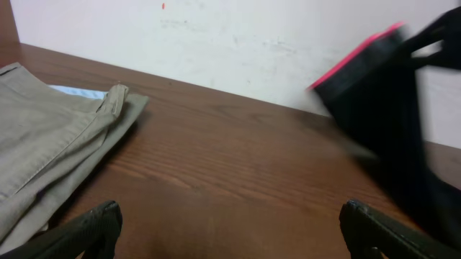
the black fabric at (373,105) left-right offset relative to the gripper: Right by 22.8 cm
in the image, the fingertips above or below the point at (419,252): Above
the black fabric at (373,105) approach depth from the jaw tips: 28.6 cm
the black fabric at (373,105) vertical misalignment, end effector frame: Down by 5.7 cm
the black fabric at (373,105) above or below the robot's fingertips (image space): Above
